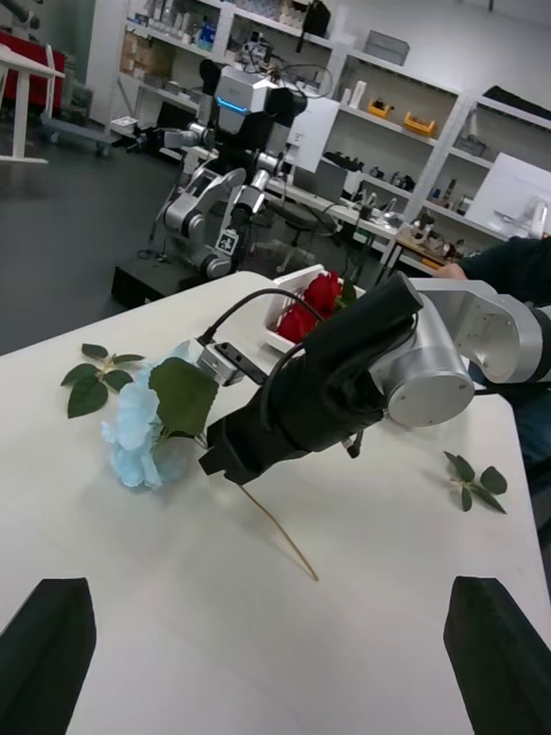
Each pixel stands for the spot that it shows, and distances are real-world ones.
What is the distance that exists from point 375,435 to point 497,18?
5.769 m

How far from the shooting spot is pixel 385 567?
489 millimetres

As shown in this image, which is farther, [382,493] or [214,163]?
[214,163]

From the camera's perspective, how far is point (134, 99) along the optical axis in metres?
6.307

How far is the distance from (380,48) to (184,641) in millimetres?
6074

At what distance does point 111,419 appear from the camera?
0.539 metres

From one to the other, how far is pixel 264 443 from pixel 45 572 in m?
0.208

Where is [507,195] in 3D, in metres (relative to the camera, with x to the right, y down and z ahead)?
(1.424, -1.045, 2.706)

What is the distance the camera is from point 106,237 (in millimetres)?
3241

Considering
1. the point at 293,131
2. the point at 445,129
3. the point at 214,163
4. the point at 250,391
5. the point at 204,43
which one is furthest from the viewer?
the point at 204,43

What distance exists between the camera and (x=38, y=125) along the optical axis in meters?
5.300

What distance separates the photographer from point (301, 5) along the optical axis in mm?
5035

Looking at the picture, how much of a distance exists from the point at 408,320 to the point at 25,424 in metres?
0.411

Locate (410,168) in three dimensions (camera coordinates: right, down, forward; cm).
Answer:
(162.0, -235.8, 528.0)

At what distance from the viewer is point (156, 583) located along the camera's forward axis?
38.7 centimetres

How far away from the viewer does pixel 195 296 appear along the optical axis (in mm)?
929

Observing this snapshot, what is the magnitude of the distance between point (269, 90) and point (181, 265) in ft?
3.494

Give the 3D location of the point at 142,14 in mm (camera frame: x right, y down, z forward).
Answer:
(-1689, -4599, 5781)

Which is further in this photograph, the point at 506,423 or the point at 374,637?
the point at 506,423

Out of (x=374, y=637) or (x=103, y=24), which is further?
(x=103, y=24)

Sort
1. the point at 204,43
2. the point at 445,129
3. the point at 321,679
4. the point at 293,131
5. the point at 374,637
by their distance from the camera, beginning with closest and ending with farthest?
the point at 321,679 → the point at 374,637 → the point at 293,131 → the point at 445,129 → the point at 204,43

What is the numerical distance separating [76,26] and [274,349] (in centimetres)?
710.1

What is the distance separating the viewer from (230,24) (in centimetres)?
539.1
